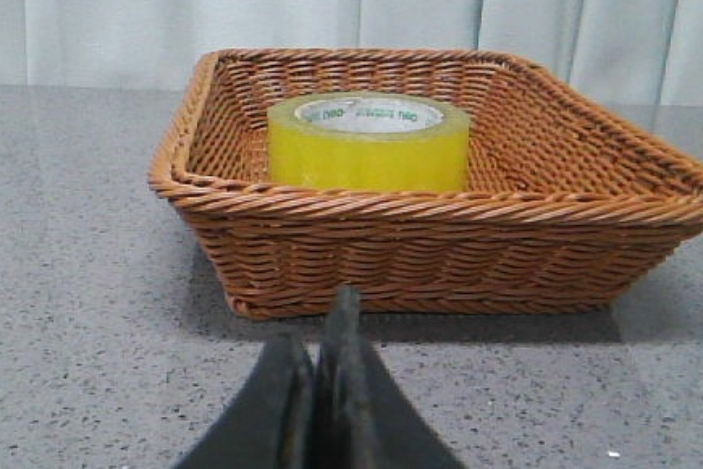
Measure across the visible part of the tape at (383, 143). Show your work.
Actual size ≈ 10.4 cm
Edge pixels: (269, 141), (467, 141)
Size in the image = 467 - 269 = 198 px
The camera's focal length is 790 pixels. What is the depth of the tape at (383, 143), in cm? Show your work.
Distance = focal length × actual size / size in the image = 790 × 10.4 / 198 = 41.5 cm
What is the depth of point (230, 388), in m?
0.294
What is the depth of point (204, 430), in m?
0.269
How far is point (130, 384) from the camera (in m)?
0.296
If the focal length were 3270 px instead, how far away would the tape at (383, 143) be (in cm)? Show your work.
Distance = focal length × actual size / size in the image = 3270 × 10.4 / 198 = 171.8 cm
